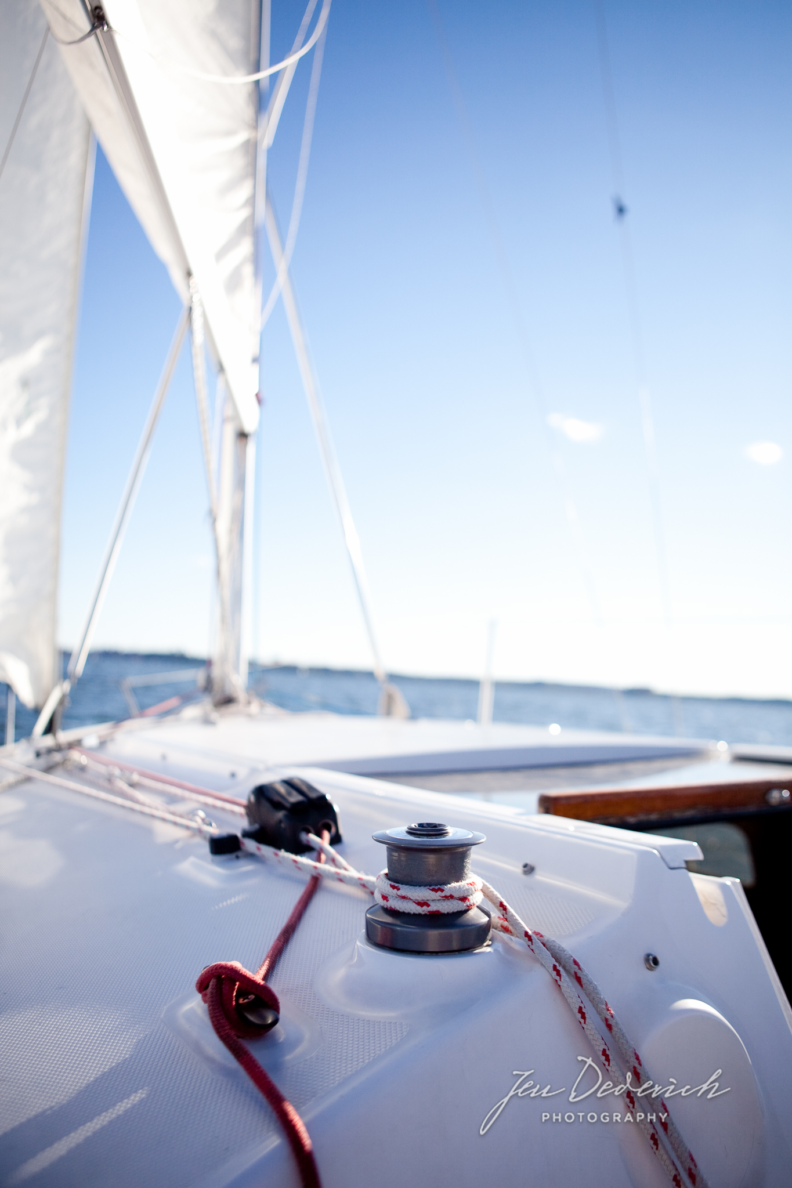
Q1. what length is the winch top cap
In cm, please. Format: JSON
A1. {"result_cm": 9.3}

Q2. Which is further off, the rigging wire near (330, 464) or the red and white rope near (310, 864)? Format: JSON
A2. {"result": "rigging wire"}

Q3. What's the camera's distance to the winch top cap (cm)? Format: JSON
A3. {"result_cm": 63.6}

